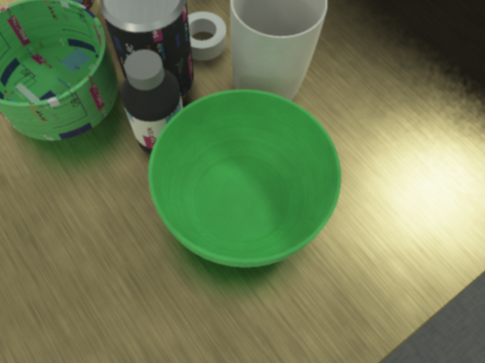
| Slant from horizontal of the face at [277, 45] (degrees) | 90° |
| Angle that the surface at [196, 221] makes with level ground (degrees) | 38° |
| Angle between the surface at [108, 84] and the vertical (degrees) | 2° |
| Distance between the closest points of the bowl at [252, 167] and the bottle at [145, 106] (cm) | 0.7 cm |
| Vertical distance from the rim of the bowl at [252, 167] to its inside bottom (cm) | 6.4 cm |
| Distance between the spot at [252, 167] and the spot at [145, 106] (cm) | 12.1 cm |
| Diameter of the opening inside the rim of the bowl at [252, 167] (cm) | 15.0 cm |
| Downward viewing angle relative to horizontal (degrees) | 65° |
